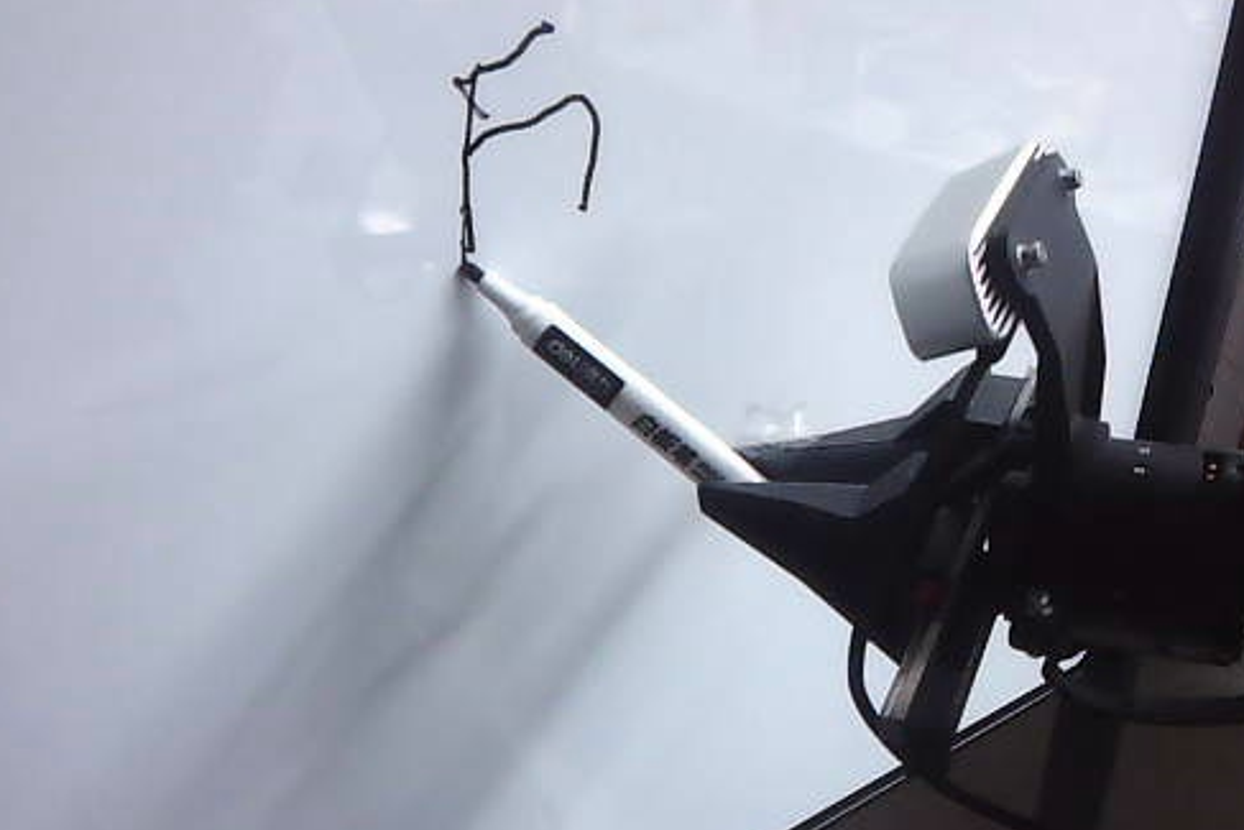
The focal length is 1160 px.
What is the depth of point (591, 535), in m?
0.427
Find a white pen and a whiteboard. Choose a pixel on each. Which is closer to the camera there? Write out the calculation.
White pen: at (537, 320), depth ≈ 33.6 cm
Whiteboard: at (341, 649), depth ≈ 38.5 cm
Compare the depths: 33.6 < 38.5
Answer: white pen
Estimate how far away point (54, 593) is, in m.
0.320
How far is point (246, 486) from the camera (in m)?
0.339
